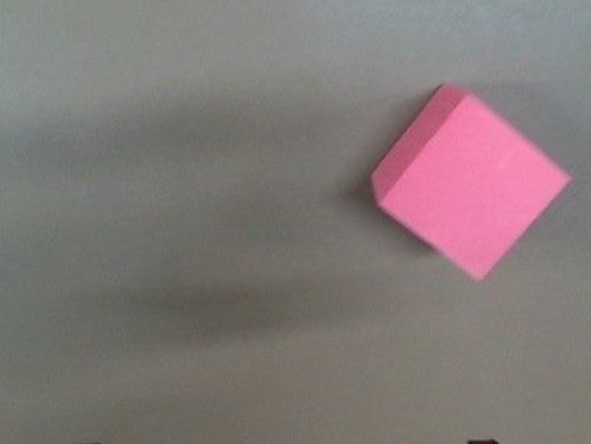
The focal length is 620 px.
In this picture, how far from the camera is the spot at pixel 572,432? Report lengths in centimetres.
Answer:
35.2
Depth estimate for the spot at pixel 446,149, please. Report lengths in centimetres.
Answer:
25.3
From where this photo was taken, how far away is the spot at pixel 141,179? Report lengths in centimetres.
Answer:
32.8
depth of the spot at pixel 97,252
Report lengths in centimetres.
Answer:
34.2
Report the depth value at the spot at pixel 125,218. Report lengths in centimetres.
Answer:
33.5
What's the range from the camera to the spot at pixel 336,267? Report lengths in centimetres.
Answer:
33.4
